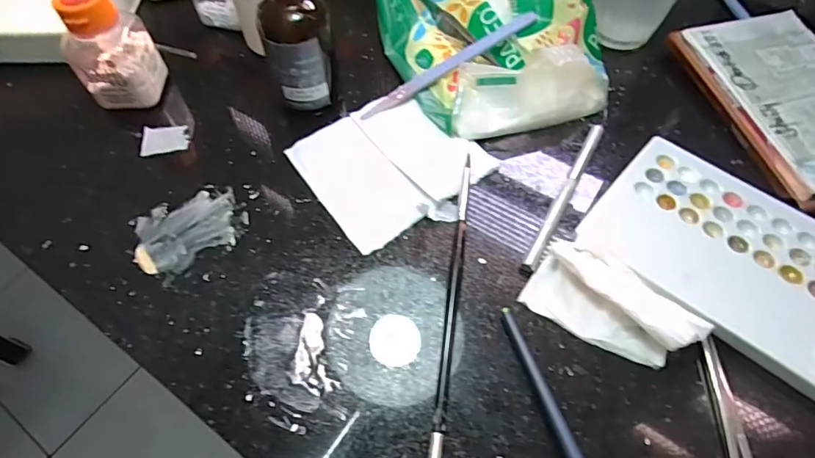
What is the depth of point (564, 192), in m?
0.279
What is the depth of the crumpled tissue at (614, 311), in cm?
24.1
